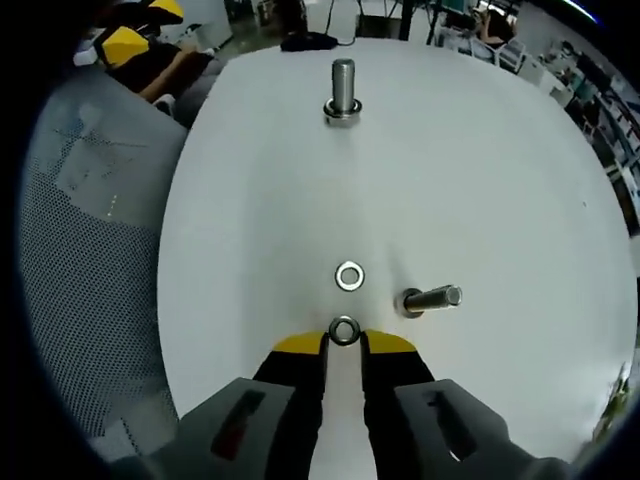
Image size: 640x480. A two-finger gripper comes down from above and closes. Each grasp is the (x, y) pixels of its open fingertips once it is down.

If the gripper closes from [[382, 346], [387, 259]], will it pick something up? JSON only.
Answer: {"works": false, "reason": "misses"}

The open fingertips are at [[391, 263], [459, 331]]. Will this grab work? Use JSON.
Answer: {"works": true}

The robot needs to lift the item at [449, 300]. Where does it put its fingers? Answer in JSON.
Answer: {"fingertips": [[421, 324], [429, 280]]}

